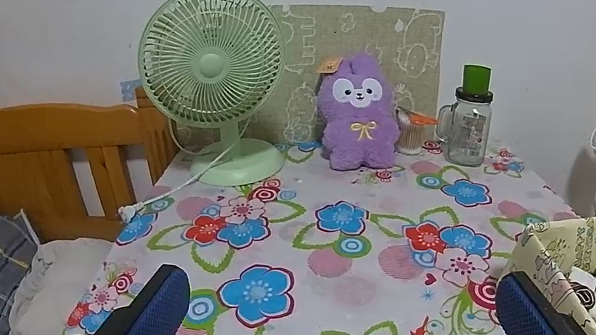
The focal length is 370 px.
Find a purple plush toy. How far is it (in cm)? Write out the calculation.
Pixel: (354, 99)
Edge pixels: (323, 117), (393, 108)
Size in the image = √((393 − 323)² + (117 − 108)²) = 71 px
Actual size ≈ 13.0 cm
Distance = focal length × actual size ÷ size in the image = 370 × 13.0 ÷ 71 = 67.7 cm
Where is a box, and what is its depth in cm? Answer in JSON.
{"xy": [584, 237], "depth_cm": 33.4}
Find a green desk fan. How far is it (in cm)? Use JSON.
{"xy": [211, 47], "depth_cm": 46.7}
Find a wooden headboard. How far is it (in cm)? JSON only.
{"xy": [24, 147], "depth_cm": 66.1}
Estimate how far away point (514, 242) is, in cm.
46.1
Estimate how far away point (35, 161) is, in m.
0.681
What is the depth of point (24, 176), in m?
0.687
